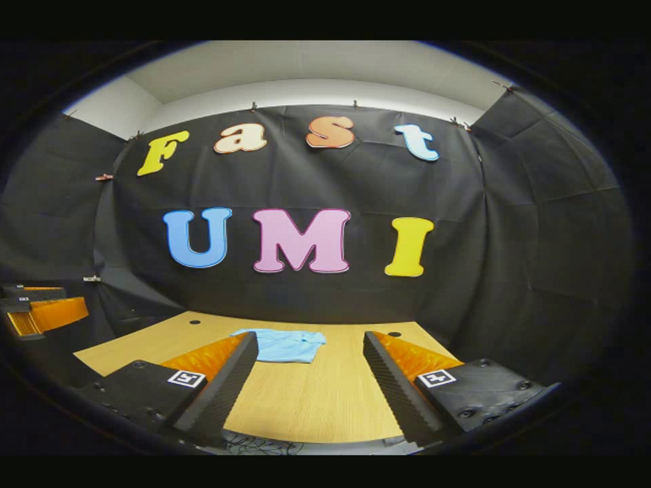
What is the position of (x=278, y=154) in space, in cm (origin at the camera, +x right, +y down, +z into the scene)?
(-17.6, -40.8, 72.1)

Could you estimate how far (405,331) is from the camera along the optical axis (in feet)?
2.50

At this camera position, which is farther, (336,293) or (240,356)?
(336,293)

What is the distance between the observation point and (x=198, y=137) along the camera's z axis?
688mm

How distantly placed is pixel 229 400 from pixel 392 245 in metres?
0.80

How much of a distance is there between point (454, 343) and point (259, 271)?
1045 millimetres

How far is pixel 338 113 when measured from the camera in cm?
71.6

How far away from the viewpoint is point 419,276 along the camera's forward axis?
32.21 inches

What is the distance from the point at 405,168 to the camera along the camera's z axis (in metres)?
0.75

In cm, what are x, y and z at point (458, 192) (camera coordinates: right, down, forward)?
(61.4, -28.5, 75.3)

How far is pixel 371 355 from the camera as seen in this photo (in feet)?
0.38

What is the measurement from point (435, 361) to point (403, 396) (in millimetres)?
36

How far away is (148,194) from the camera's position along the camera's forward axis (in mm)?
616

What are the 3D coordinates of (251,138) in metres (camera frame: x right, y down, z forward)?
(-0.306, -0.531, 0.728)

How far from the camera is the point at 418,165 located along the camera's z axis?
74.8cm

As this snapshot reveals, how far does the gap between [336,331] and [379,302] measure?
0.758 feet

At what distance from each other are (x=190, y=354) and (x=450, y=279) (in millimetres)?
966

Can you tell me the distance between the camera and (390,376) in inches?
3.20

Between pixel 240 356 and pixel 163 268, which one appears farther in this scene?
pixel 163 268

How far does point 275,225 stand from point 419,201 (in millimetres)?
592
